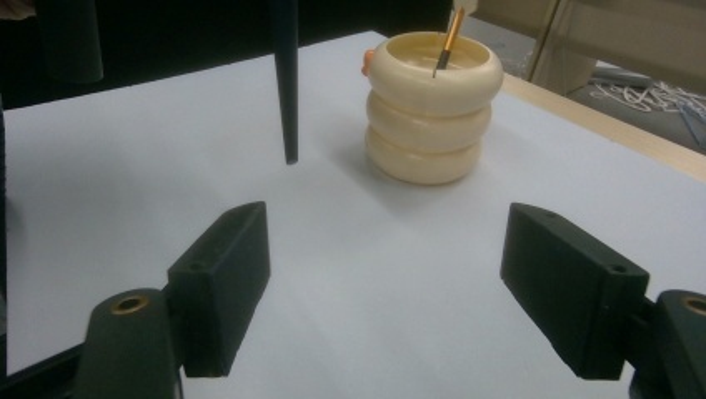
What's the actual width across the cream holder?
approx. 0.094 m
